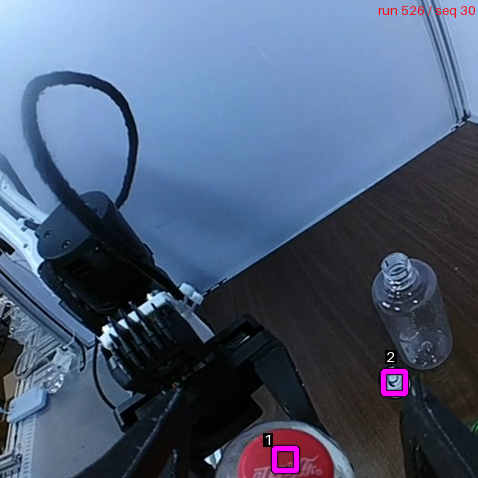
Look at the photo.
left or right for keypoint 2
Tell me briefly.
Right for keypoint 2.
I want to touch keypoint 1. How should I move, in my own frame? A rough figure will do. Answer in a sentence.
Keypoint 1 is 0.00 m to the left, 0.02 m down and 0.01 m back.
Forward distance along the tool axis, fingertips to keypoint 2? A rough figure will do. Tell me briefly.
Keypoint 2: 0.22 m.
